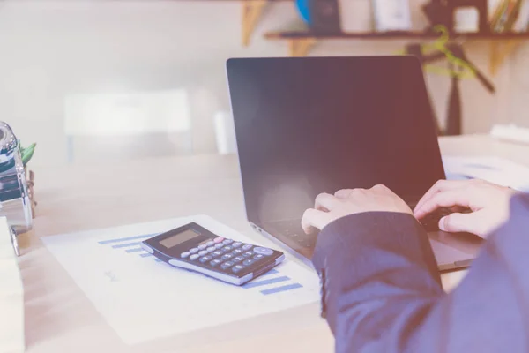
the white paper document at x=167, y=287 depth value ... 77.5 cm
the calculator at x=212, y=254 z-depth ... 82.1 cm
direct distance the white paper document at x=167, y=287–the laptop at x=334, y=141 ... 33.4 cm
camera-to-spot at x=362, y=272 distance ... 70.2 cm
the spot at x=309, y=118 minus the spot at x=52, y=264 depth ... 17.4 cm
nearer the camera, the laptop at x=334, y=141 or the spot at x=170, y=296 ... the spot at x=170, y=296
